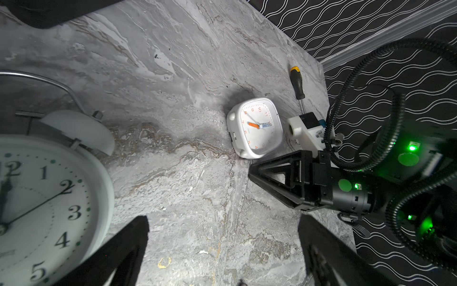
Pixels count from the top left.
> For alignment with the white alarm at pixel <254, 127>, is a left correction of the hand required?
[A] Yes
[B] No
[B]
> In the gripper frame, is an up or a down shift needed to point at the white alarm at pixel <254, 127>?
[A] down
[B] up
[A]
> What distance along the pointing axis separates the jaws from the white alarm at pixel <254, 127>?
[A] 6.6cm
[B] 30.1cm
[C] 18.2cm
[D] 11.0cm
[C]
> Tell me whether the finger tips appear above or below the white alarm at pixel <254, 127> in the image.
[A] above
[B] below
[B]
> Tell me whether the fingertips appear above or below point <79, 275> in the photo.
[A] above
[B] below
[A]
